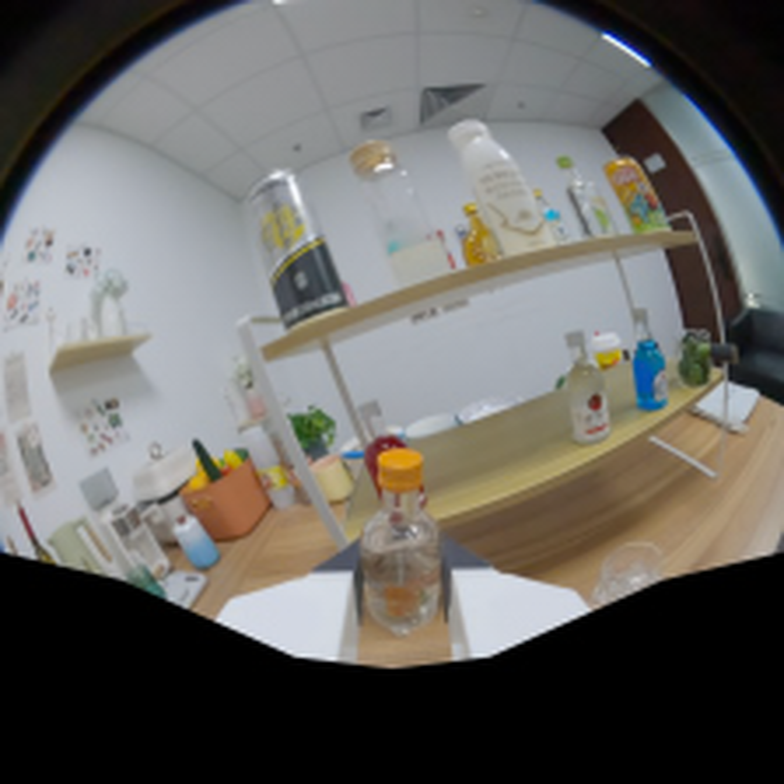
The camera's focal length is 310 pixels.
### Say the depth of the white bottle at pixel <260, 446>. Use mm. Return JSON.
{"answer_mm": 685}

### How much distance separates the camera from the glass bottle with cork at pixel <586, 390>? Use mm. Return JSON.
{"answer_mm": 217}

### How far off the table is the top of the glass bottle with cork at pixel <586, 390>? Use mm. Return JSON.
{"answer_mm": 248}

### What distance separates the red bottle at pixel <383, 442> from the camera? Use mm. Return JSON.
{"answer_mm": 244}

